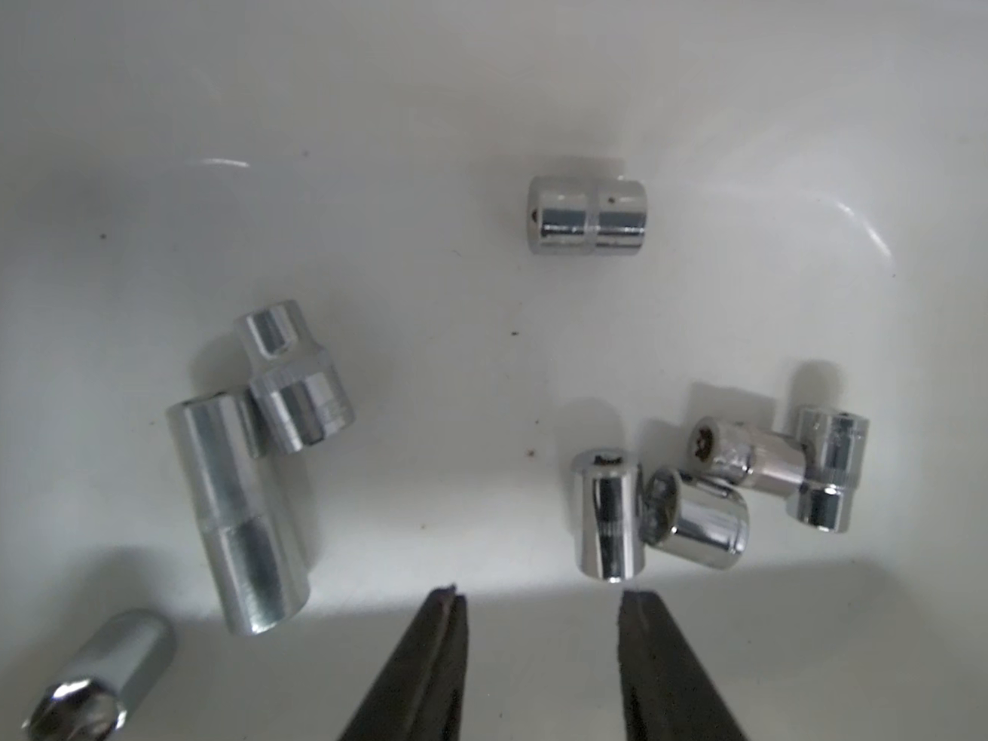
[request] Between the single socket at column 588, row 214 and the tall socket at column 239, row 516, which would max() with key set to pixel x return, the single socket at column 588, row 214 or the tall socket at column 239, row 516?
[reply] the single socket
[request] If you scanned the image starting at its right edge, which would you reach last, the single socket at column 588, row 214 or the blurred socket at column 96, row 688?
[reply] the blurred socket
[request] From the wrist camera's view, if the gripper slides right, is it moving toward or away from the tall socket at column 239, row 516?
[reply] away from
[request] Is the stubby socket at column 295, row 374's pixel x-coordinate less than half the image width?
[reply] yes
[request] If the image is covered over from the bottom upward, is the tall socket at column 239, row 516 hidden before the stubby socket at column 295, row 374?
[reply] yes
